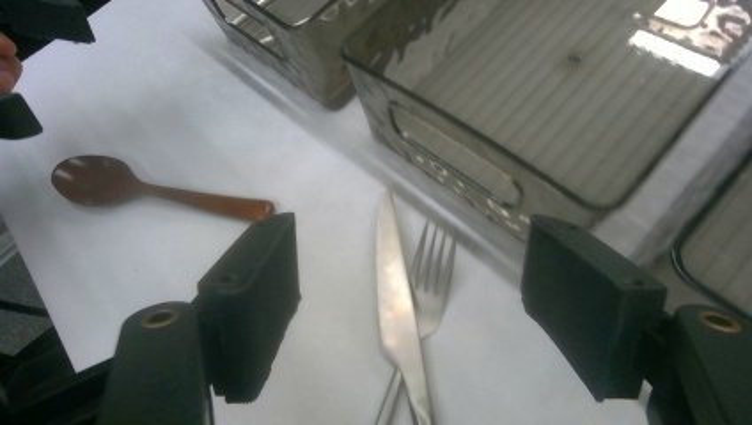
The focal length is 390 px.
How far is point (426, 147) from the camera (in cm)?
21.9
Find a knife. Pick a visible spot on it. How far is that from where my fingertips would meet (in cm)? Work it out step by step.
Where the fingertips would meet: pixel (405, 235), depth ≈ 11.2 cm
Knife: pixel (398, 324), depth ≈ 21.0 cm
Forward = object depth - fingertip depth = 21.0 - 11.2 = 9.8 cm
Right of the fingertips ≈ 0.4 cm
Down from the fingertips ≈ 5.5 cm
Total distance = √(forward² + right² + down²) = √(9.8² + 0.4² + 5.5²) = 11.2 cm
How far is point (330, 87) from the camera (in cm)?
26.5
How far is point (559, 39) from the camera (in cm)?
27.1
